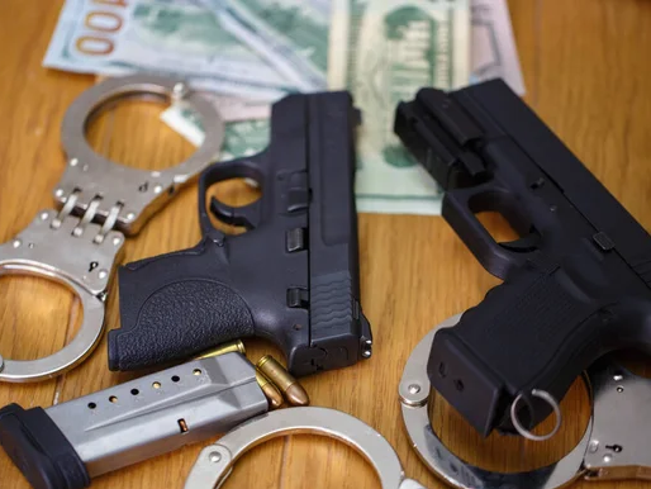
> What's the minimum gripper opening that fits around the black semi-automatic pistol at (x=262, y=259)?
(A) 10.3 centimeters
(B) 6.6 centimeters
A
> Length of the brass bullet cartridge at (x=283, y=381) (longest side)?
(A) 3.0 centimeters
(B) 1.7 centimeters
A
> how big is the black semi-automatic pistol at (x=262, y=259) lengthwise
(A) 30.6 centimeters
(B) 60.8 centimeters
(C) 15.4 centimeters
C
